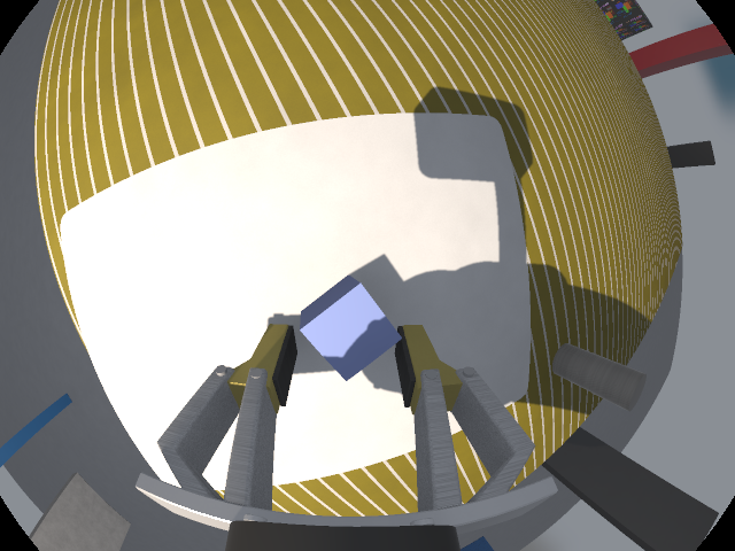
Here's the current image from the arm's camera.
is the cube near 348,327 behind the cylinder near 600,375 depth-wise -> no
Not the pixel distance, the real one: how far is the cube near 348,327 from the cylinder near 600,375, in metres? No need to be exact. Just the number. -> 0.19
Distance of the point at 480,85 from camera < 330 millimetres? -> yes
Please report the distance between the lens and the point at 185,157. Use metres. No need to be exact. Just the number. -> 0.11
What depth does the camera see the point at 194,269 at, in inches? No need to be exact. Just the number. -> 5
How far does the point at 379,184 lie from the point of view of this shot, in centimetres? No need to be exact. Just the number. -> 13
